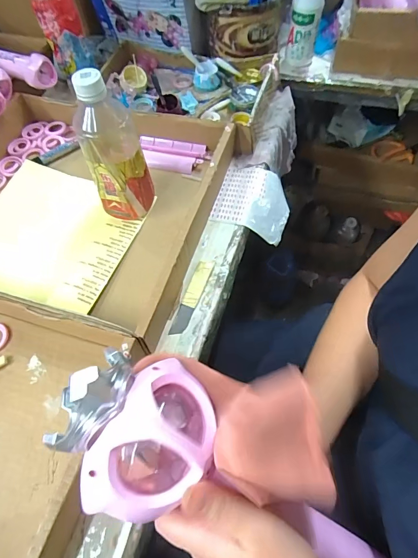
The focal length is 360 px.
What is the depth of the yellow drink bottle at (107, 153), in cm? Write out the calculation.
Endpoints: (82, 68), (141, 219)
True size ~ 19.6 cm
Size in pixels = sqrt((141 - 82)**2 + (219 - 68)**2) = 162 px
Distance = focal length * true size / size in pixels = 360 * 19.6 / 162 = 43.6 cm
